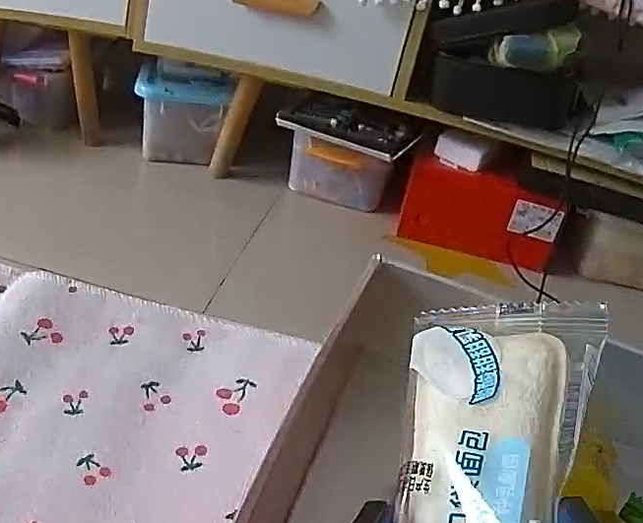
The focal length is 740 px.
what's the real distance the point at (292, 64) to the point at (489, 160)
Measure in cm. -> roughly 29.7 cm
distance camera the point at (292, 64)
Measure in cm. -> It's about 95.0 cm away.
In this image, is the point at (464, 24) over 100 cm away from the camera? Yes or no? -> No.
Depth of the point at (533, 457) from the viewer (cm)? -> It's 13.3 cm away.
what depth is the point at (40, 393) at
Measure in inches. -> About 9.7 in from the camera.
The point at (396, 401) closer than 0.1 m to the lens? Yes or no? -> No.
